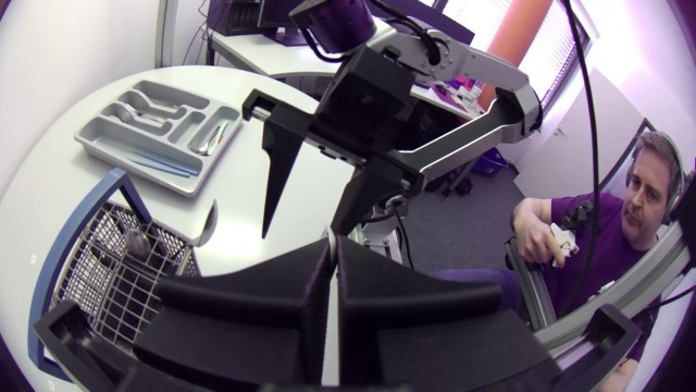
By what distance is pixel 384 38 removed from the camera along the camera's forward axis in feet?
0.657

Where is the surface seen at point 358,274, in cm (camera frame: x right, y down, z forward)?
(0.5, 2.5, 6.0)

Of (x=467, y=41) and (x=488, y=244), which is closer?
(x=467, y=41)

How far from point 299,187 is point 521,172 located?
3.495 meters

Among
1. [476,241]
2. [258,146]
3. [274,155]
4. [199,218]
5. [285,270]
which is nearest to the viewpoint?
[285,270]

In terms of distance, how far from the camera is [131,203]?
0.614 ft

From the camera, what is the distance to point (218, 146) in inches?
18.15

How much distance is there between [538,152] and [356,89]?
3590 mm

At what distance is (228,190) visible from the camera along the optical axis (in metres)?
0.438

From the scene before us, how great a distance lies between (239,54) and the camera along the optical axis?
2.978 ft

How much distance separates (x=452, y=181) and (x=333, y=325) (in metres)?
1.870

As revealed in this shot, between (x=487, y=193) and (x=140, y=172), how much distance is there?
273.8 centimetres

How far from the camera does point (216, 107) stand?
53.3 cm

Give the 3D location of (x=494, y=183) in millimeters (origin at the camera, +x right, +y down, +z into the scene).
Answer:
(1843, 68, 2491)

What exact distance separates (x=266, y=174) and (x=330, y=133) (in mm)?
346

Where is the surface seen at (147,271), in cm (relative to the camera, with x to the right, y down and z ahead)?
(-19.9, 9.8, 18.7)

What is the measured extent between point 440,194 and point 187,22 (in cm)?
218.1

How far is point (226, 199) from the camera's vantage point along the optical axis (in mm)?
422

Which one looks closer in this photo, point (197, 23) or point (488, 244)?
point (197, 23)

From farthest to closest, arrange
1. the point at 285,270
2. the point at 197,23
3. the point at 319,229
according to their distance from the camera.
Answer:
the point at 197,23 > the point at 319,229 > the point at 285,270

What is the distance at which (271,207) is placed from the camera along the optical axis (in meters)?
0.174

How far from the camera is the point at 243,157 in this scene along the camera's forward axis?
0.509 meters

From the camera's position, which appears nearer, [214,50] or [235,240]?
[235,240]
